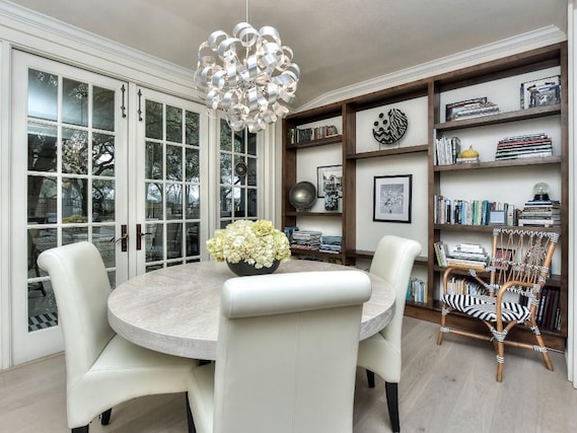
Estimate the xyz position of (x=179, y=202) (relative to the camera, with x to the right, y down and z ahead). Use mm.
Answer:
(-1110, -144, 3114)

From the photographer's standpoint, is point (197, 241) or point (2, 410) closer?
point (2, 410)

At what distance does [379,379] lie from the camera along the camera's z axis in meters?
2.06

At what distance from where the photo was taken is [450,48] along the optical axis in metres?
2.80

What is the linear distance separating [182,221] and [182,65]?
156 cm

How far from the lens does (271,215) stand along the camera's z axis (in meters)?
4.06

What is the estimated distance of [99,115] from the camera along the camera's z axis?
258 centimetres

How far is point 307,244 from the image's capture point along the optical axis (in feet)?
12.5

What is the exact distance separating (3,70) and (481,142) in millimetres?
3852

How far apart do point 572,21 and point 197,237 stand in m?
3.38

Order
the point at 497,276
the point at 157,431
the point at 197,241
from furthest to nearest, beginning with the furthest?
the point at 197,241 → the point at 497,276 → the point at 157,431

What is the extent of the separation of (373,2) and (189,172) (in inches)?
86.0

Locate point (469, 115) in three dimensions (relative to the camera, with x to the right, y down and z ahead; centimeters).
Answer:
(160, -90, 280)

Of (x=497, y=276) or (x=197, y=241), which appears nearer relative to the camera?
(x=497, y=276)

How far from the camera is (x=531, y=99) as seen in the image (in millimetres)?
2567

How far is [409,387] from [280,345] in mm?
1596

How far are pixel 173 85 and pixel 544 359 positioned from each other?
12.7 feet

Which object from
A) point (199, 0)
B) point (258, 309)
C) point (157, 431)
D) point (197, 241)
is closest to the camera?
point (258, 309)

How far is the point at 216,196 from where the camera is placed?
3.41 metres

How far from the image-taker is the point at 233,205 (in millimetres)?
3653

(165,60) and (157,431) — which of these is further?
(165,60)

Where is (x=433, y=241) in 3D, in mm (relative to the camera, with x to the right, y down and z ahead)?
(1353, 238, 2932)

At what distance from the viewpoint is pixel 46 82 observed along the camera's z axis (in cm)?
230
